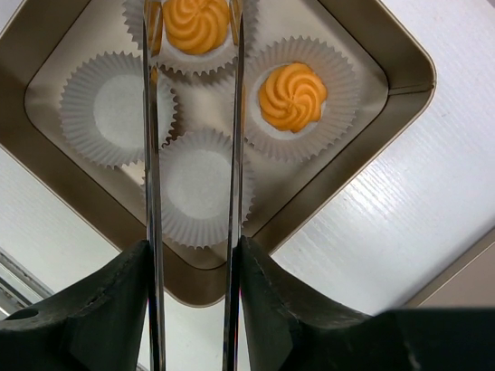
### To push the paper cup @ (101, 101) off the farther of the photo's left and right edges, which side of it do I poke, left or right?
left

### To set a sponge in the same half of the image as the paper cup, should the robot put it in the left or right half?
left

